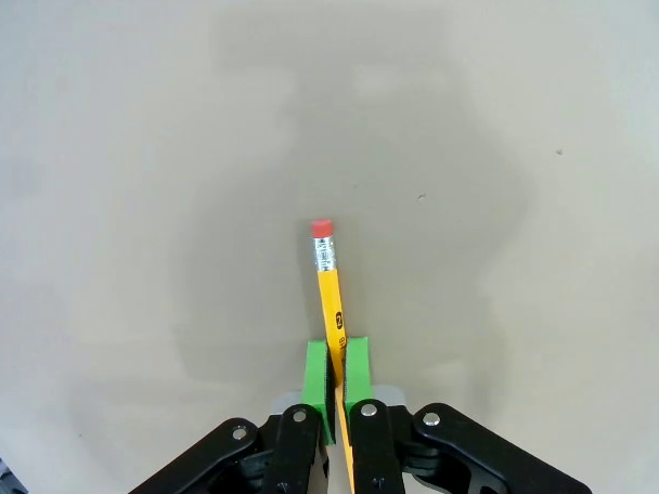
The red eraser at pixel (322, 228): less than 2 in from camera? no
Say which is more distant from the camera: pixel (540, 100) or pixel (141, 384). pixel (141, 384)
Estimate how far the red eraser at pixel (322, 228) lies from pixel (141, 384) in the physical scene. I need it in inches. Roughly is fine. 5
